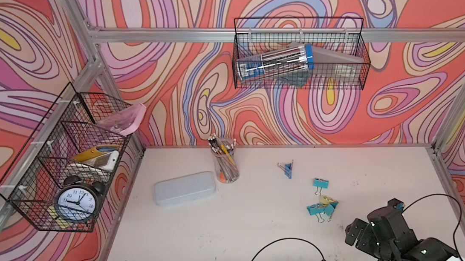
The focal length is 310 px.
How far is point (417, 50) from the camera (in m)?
0.981
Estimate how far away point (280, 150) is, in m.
1.251
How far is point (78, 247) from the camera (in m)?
0.890
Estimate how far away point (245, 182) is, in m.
1.123
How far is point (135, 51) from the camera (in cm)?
96.0
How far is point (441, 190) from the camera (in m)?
1.102
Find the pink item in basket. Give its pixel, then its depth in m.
(125, 121), 0.785 m
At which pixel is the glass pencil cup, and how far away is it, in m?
(226, 163), 1.054 m
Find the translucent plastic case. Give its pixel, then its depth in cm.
(185, 188), 108.6 cm
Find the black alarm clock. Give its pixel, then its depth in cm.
(77, 202), 69.0 cm
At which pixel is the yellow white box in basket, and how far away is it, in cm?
(105, 156), 75.9 cm
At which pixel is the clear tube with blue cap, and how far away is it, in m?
(298, 58), 0.794 m
